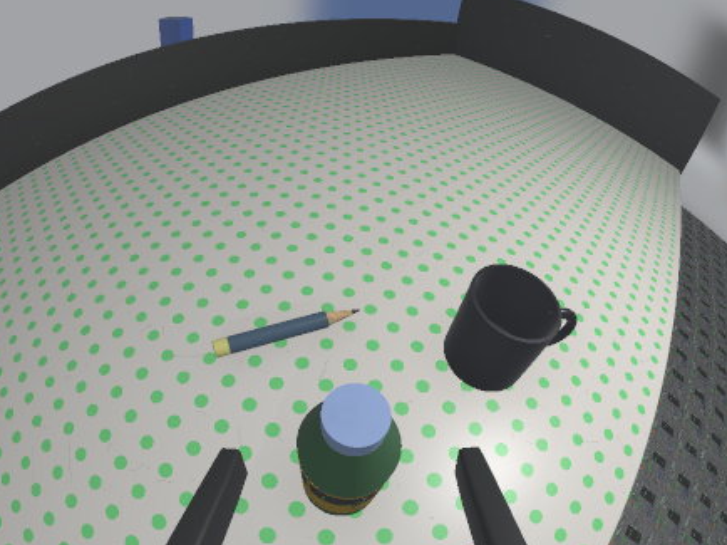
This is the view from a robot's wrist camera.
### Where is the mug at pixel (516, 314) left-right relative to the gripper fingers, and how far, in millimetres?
146 mm to the right

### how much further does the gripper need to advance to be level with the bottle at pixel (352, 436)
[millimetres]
18 mm

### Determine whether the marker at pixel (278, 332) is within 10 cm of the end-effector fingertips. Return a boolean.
false

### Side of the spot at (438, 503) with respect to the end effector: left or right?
right

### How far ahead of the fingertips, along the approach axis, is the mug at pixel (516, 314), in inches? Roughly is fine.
8 in

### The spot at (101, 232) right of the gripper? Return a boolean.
false

